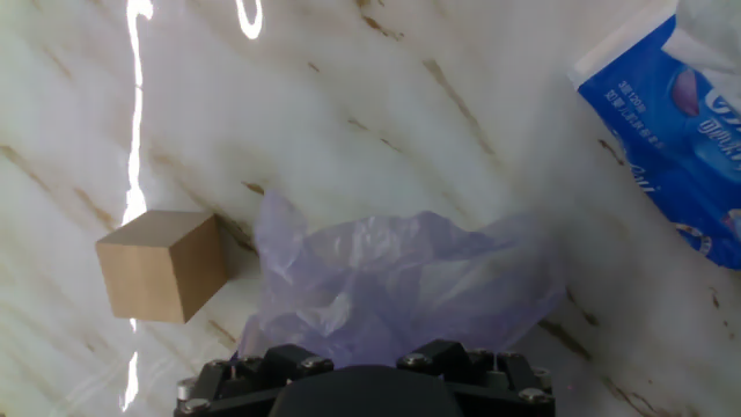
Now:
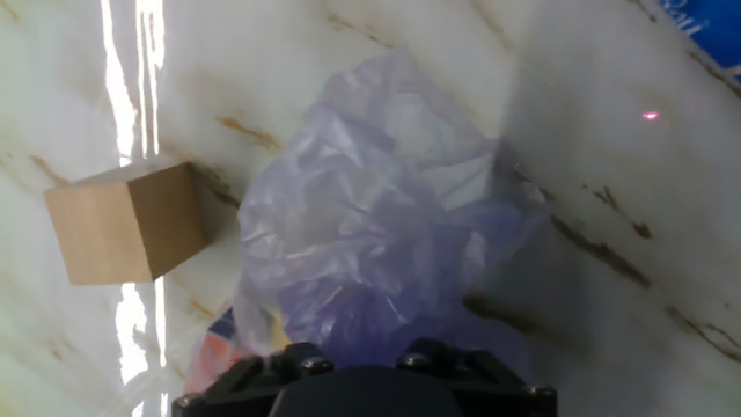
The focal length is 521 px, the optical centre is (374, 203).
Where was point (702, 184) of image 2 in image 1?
[643, 292]
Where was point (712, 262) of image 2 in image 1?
[643, 349]
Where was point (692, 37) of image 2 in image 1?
[647, 193]
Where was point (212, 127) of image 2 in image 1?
[239, 190]
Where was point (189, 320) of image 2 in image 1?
[207, 335]
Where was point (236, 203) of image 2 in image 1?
[255, 251]
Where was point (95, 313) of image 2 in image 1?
[126, 319]
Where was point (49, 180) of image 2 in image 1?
[90, 210]
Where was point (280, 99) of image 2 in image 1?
[301, 176]
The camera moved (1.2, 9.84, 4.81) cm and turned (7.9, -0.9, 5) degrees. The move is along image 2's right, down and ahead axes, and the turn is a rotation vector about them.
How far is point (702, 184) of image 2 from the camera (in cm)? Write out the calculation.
Match in image 1: (643, 292)
Lens distortion: small
Corrected for the turn = (643, 292) rotated by (-7.9, 0.9, -5) degrees = (672, 344)
Disparity in y = 344 − 184 = 160 px
Pixels from centre = 344 − 203 = 141 px
Depth = (focal length × move down − pixels from centre × move ahead) / disparity = (521 × 9.84 − 141 × 4.81) / 160 = (5126.64 − 678.21) / 160 = 4448.43 / 160 = 27.8 cm
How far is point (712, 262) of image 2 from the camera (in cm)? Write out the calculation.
Match in image 1: (643, 349)
Lens distortion: small
Corrected for the turn = (643, 349) rotated by (-7.9, 0.9, -5) degrees = (682, 405)
Disparity in y = 405 − 262 = 143 px
Pixels from centre = 405 − 203 = 202 px
Depth = (focal length × move down − pixels from centre × move ahead) / disparity = (521 × 9.84 − 202 × 4.81) / 143 = (5126.64 − 971.62) / 143 = 4155.02 / 143 = 29.1 cm
